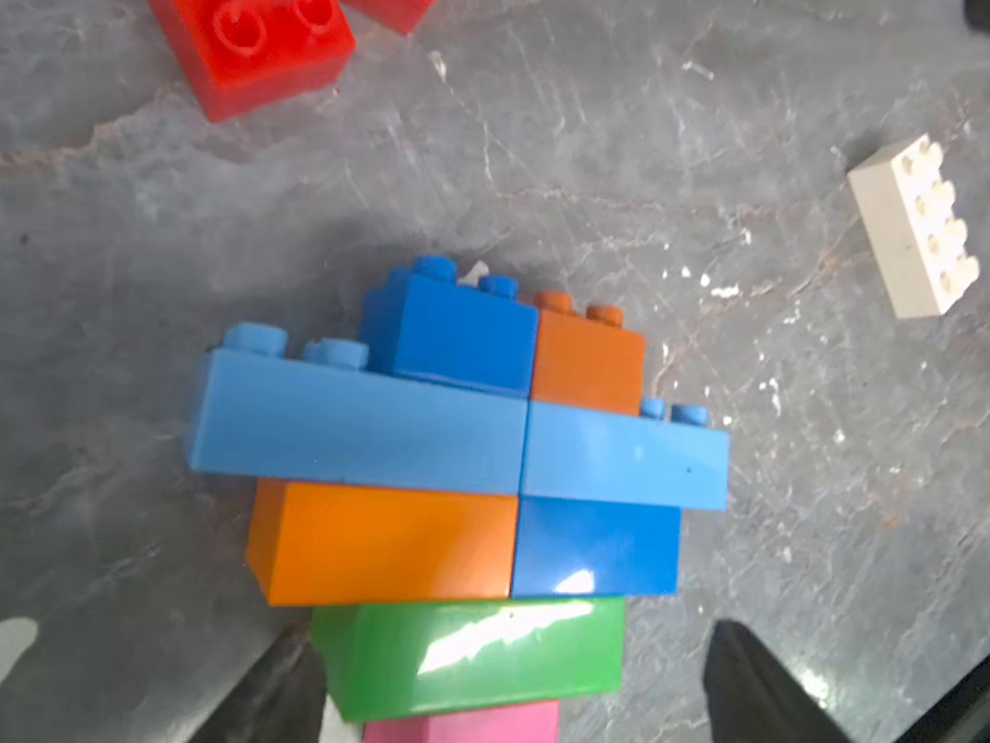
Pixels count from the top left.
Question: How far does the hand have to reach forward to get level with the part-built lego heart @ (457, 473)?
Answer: 3.4 cm

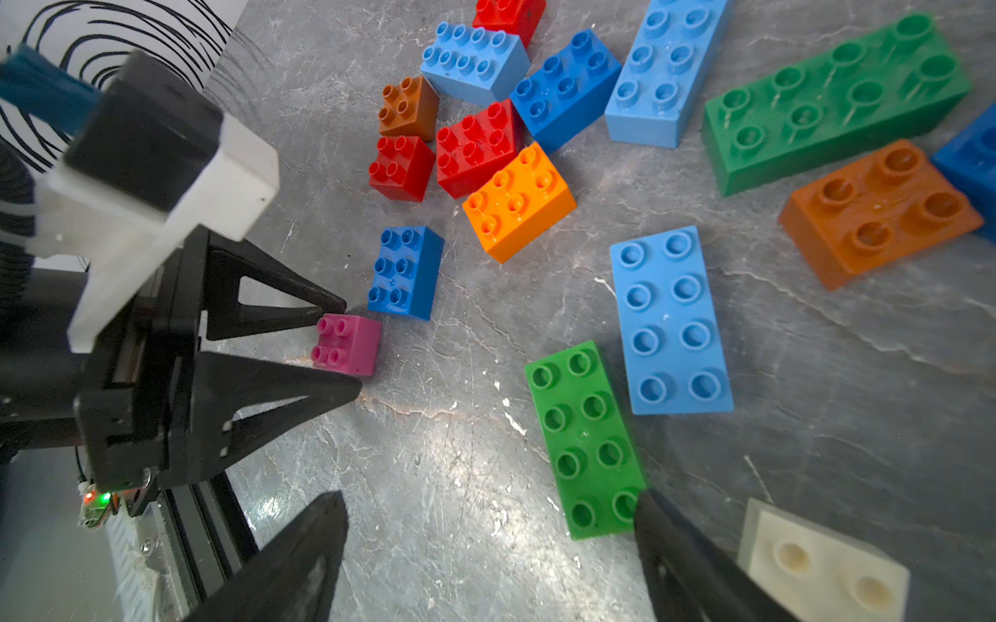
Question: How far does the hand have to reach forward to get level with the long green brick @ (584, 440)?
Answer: 3.7 cm

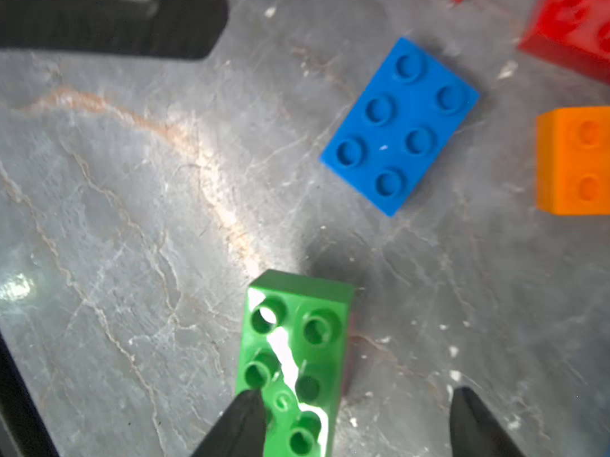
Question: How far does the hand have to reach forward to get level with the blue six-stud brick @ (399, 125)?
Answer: 6.0 cm

